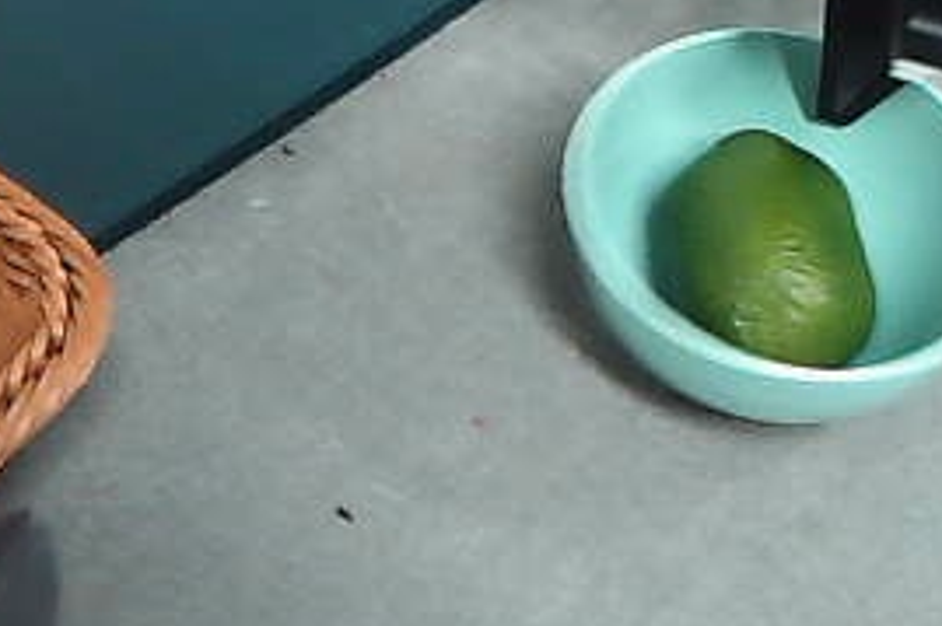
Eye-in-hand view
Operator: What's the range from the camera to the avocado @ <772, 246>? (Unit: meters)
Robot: 0.423
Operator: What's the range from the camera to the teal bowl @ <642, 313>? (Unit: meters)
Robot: 0.408
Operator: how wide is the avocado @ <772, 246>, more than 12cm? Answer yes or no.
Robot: No
